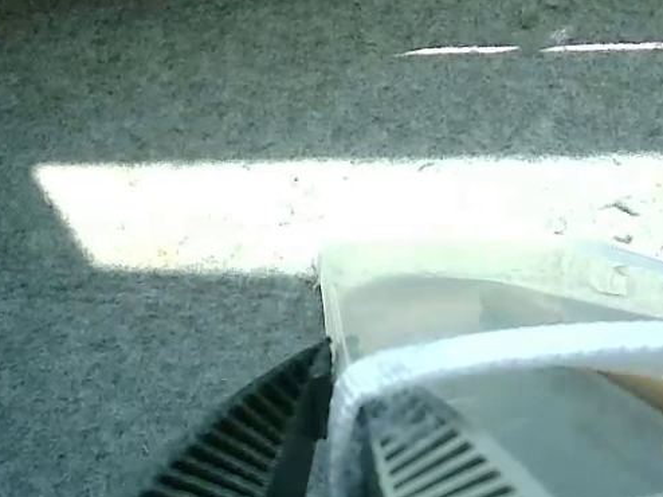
farther object (the spot at 142,79 | the spot at 321,254)	the spot at 142,79
depth at the spot at 86,355	28.7 cm
est. distance the spot at 142,79 to the spot at 62,199	8.1 cm
closer to camera (the spot at 62,199 vs the spot at 497,466)	the spot at 497,466
the spot at 67,414 depth from viewpoint	27.6 cm
the spot at 67,414 → the spot at 86,355 length	2.7 cm
the spot at 262,191 observed depth	31.6 cm
